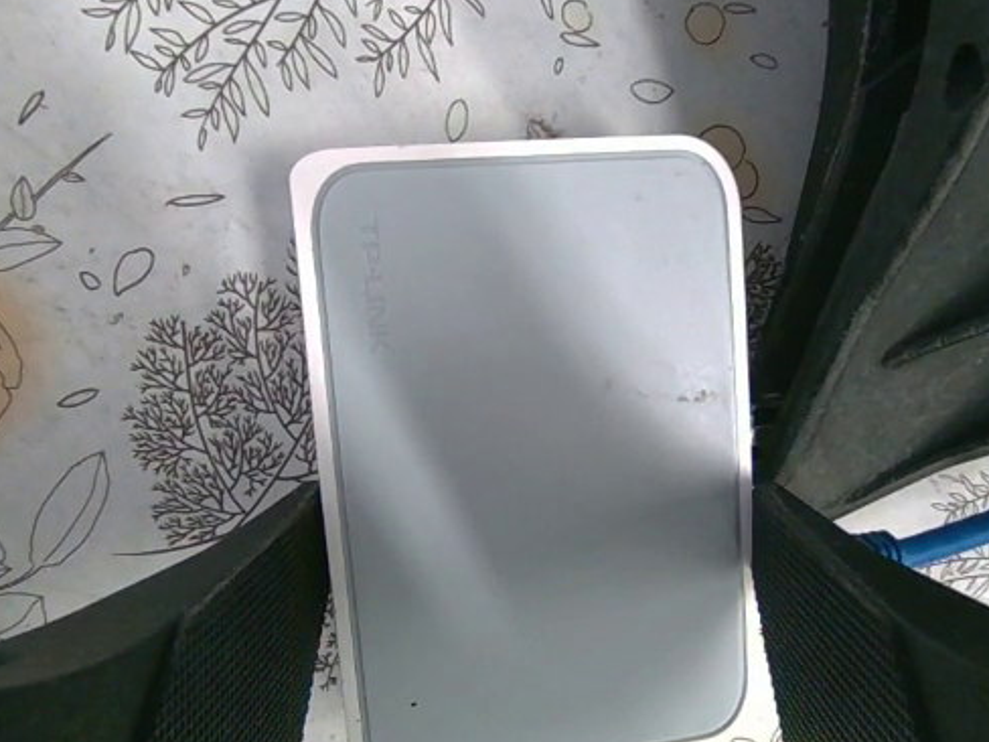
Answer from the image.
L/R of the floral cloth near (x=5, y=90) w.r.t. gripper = Left
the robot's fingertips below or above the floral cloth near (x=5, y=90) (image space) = Below
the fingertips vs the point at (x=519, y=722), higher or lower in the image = Higher
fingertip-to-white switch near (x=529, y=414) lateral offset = 3 mm left
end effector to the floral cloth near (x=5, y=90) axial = 37 mm
